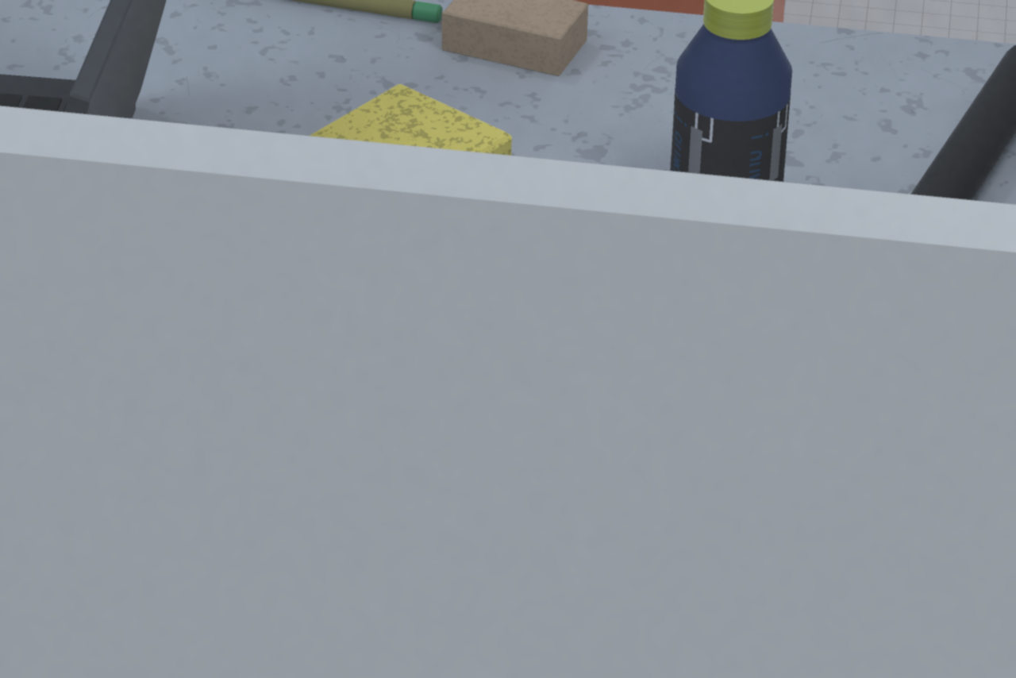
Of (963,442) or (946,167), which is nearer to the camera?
(963,442)

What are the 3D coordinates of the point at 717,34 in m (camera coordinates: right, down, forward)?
(0.090, -0.132, 1.463)

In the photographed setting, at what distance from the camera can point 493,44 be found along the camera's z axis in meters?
1.640

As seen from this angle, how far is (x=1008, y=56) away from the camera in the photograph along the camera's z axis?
1615 mm

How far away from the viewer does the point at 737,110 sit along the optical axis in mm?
1469

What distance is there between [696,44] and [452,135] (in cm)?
13.1

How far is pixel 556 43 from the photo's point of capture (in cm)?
162.6

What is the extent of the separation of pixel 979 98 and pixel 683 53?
174 mm

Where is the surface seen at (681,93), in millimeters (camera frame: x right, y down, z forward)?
(76, -108, 1482)

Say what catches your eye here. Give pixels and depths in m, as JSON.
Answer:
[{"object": "bottle", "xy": [733, 95], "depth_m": 1.465}]

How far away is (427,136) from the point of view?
153.8 centimetres

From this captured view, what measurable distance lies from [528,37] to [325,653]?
2.646 ft

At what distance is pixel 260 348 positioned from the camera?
2.645 ft

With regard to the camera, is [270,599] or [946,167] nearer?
[270,599]

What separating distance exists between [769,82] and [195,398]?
0.689 meters

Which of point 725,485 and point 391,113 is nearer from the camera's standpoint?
point 725,485

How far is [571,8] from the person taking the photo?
1647mm

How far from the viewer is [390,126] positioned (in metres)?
1.545
